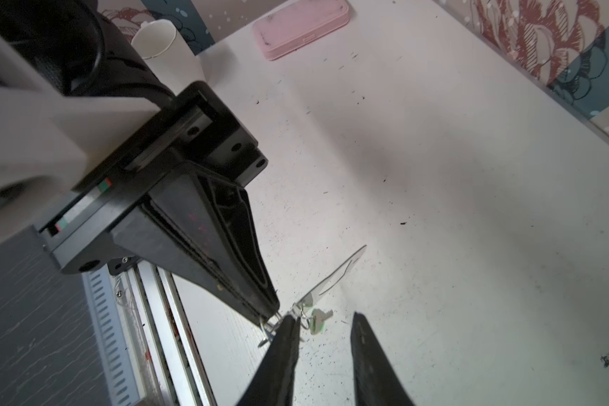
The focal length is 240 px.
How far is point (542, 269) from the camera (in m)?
0.34
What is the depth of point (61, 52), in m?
0.11
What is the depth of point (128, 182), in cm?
10.6
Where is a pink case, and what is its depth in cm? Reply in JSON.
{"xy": [291, 28], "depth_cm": 50.4}
